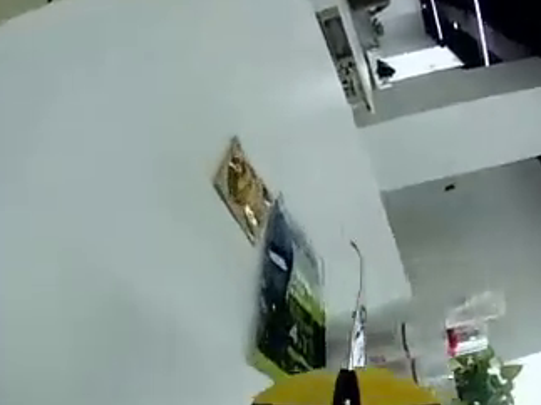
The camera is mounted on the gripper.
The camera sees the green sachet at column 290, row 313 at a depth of 0.27 metres.
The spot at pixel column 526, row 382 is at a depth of 1.84 metres.
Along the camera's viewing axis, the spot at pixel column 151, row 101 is 0.19 metres out.
